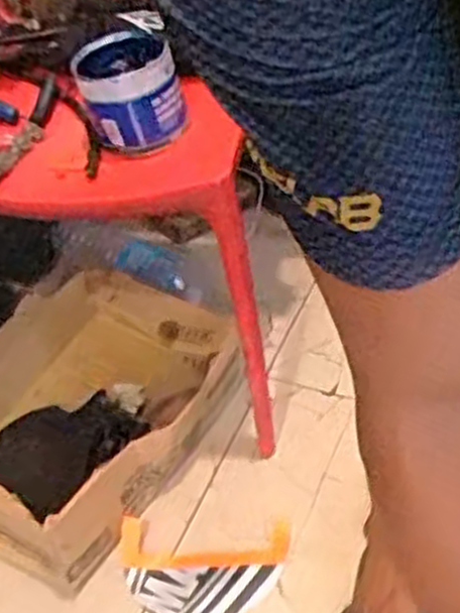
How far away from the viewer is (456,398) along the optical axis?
0.333 meters

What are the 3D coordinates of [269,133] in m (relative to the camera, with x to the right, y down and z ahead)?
(0.015, -0.061, 0.292)

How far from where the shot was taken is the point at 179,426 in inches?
41.45

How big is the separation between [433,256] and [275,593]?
0.766 m

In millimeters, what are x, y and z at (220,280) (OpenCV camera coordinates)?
(-12, -41, 1352)

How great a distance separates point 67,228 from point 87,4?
401 mm

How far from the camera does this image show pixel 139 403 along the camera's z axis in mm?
1191

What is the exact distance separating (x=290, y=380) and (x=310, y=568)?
32.0cm

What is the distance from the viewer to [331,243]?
0.302m

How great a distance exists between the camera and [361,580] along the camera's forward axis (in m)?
0.913

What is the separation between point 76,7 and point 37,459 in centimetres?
59.0

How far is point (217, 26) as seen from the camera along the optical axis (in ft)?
0.839

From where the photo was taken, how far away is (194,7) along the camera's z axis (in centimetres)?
25.4

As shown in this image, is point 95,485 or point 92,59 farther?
point 95,485

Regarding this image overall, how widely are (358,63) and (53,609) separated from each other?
35.59 inches

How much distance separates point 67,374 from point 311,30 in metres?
1.049

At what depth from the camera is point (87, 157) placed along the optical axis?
0.892m

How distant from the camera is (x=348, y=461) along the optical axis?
109.2 centimetres

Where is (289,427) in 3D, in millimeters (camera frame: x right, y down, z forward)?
(86, 173, 1140)

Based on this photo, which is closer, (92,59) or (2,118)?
(92,59)
